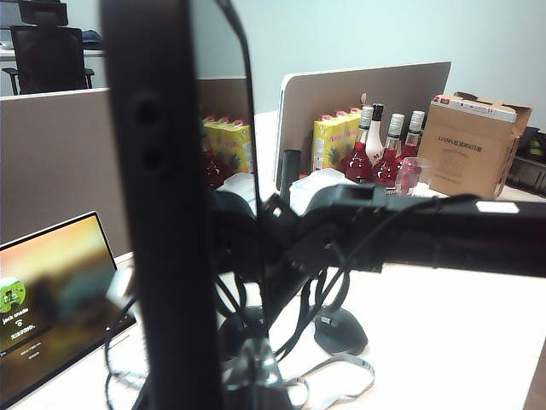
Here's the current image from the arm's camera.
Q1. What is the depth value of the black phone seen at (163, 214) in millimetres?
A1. Approximately 68 mm.

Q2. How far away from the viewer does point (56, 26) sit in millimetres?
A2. Approximately 2928 mm.

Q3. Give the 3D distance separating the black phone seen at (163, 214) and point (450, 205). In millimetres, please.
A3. Approximately 255 mm.

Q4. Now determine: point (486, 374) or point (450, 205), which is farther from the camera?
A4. Point (486, 374).

